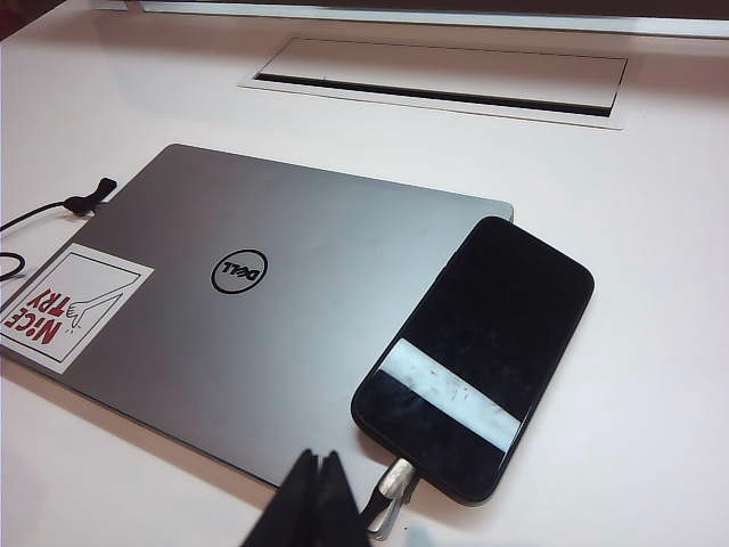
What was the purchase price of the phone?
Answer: The purchase price of the phone cannot be determined from the photo.
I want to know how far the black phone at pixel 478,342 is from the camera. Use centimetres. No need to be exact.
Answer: 28 cm.
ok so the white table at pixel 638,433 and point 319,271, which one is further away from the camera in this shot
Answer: The more distant is point 319,271.
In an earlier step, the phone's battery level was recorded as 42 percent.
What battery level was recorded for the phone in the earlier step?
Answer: The recorded battery level of the phone was 42 percent.
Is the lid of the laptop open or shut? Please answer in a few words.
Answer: The lid is shut.
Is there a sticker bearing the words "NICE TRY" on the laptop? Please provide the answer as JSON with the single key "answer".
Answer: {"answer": "yes"}
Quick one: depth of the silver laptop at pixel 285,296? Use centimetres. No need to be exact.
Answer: It's 34 cm away.
